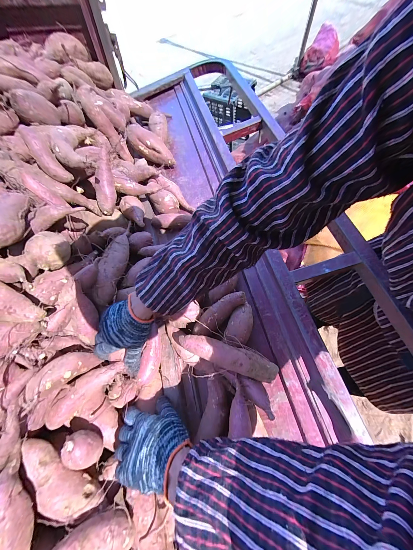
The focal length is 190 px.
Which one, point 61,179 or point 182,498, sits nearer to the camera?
point 182,498

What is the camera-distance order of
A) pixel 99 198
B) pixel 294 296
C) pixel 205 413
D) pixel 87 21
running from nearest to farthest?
pixel 205 413 < pixel 294 296 < pixel 99 198 < pixel 87 21

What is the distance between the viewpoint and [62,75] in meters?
0.556

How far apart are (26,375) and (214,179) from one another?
2.055 feet

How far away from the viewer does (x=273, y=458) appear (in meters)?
0.202

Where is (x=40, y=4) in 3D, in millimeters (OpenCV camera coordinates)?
(-482, -788, 567)

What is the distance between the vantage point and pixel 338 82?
0.516 feet

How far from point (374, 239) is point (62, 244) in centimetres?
65.0

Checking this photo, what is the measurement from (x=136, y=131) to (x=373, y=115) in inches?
26.92

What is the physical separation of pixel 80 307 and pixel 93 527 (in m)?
0.297

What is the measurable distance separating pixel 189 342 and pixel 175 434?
0.422 feet

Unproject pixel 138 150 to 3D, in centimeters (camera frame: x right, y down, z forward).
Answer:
(-22.1, -40.7, 63.7)

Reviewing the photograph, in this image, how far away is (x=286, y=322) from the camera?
39.3 centimetres

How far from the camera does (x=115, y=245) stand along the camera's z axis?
429 millimetres

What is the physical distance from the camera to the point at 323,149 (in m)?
0.169

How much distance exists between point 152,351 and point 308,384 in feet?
0.953

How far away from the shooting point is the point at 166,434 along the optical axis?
11.01 inches

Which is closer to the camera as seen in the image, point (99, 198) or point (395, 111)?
point (395, 111)

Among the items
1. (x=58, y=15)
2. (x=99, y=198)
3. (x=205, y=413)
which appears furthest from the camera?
(x=58, y=15)

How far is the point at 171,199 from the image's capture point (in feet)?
1.748

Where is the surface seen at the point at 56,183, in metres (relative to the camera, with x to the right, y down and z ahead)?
(-0.323, -0.197, 0.419)

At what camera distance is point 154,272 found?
29.5 cm

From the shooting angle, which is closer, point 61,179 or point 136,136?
point 61,179
